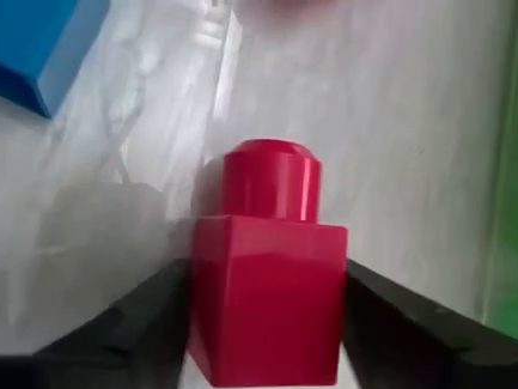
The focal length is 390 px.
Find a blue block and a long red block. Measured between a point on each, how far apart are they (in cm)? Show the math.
Blue block: pixel (12, 43), depth ~ 7.5 cm
Long red block: pixel (267, 255), depth ~ 8.7 cm
Gap in the image plane ~ 6.6 cm
Depth gap = 8.7 - 7.5 = 1.2 cm
Distance = sqrt(gap in the image plane**2 + depth gap**2) = sqrt(6.6**2 + 1.2**2) = 6.7 cm
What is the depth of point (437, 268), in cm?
13.9
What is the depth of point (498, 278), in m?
0.14
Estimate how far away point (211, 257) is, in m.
0.09
